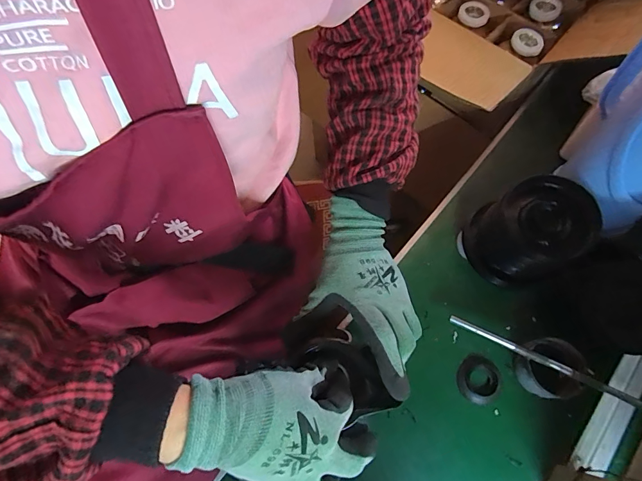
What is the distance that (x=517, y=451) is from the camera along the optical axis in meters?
0.445

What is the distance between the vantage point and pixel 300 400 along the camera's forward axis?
27.2cm

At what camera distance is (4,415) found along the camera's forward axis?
0.206m

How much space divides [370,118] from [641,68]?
1.160ft

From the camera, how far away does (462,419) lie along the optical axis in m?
0.470

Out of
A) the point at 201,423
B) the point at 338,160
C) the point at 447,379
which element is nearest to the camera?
the point at 201,423

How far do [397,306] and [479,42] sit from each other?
1.704ft

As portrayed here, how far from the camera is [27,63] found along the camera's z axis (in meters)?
0.178

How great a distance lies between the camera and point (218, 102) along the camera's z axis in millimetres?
221

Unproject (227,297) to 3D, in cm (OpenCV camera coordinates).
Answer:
(-10.5, 6.6, 44.0)

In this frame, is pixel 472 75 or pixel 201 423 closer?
pixel 201 423

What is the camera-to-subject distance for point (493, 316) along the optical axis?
520 millimetres

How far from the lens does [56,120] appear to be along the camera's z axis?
0.191m

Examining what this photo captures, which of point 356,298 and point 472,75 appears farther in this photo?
point 472,75

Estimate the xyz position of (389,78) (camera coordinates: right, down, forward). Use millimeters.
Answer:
(67, -157, 357)

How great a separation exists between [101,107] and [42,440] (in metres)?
0.181

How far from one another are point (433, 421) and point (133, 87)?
48.1 centimetres

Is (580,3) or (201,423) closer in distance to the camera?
(201,423)

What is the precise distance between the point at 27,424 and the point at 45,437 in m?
0.013

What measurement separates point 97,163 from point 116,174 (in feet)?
0.048

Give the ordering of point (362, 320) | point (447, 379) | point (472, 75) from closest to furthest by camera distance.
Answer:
point (362, 320), point (447, 379), point (472, 75)

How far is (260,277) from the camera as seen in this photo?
1.478 ft

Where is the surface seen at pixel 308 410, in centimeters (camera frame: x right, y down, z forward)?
(-0.8, 12.2, 27.0)
